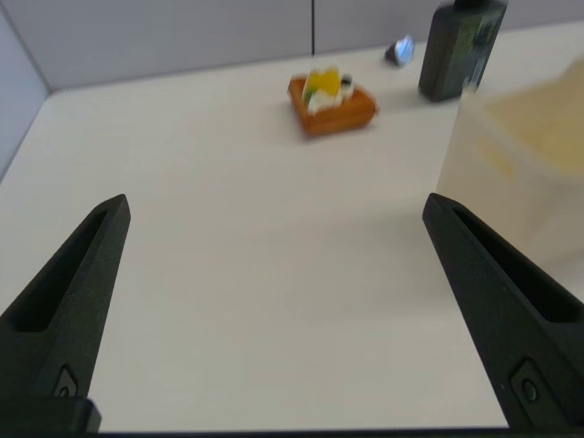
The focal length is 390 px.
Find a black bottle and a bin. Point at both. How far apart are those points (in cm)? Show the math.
Black bottle: at (466, 20), depth ~ 38.9 cm
Bin: at (539, 168), depth ~ 21.8 cm
Difference across the image ~ 18.1 cm
Depth difference = 38.9 - 21.8 = 17.1 cm
Distance = sqrt(difference across the image**2 + depth difference**2) = sqrt(18.1**2 + 17.1**2) = 24.9 cm
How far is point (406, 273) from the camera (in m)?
0.32
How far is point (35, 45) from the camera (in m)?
0.55
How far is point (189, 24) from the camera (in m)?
0.53
